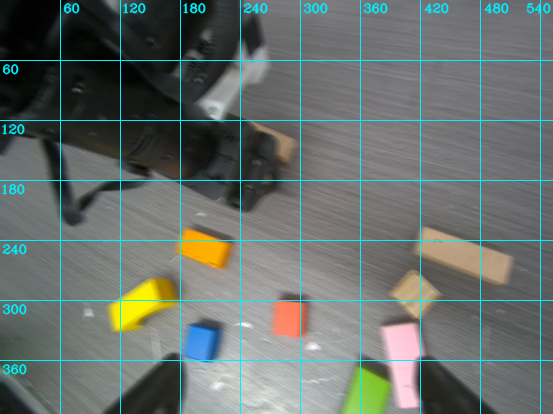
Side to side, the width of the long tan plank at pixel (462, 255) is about 2.7 centimeters.
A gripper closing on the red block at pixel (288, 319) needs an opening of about 2.9 centimeters.
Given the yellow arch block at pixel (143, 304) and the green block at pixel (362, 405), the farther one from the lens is the yellow arch block.
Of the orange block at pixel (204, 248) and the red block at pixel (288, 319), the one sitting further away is the orange block.
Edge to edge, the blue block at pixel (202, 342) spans 3.3 centimeters.
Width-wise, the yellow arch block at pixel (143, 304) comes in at 3.1 centimeters.
